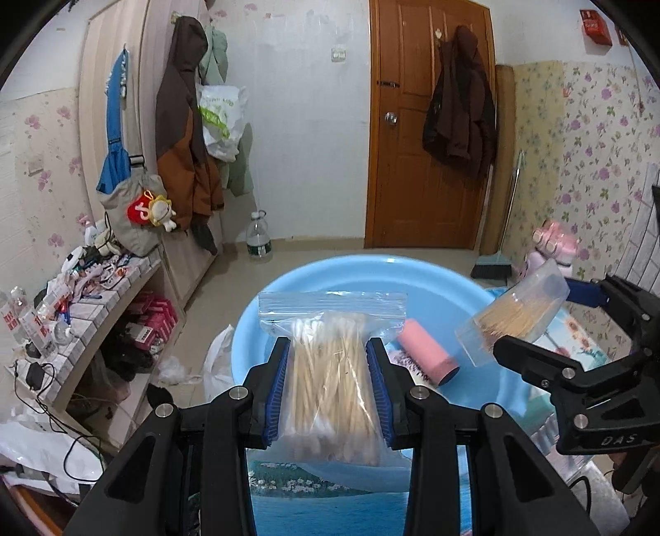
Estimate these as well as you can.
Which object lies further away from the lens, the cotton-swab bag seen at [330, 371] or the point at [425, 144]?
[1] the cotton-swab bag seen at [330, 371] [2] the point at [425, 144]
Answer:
2
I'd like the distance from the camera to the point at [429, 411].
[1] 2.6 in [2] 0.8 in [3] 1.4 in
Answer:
1
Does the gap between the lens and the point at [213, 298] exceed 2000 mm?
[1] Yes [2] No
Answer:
2
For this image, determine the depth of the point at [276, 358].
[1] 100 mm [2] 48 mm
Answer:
1
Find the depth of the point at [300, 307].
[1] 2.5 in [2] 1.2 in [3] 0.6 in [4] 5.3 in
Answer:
4
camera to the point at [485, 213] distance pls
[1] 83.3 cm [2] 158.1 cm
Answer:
2
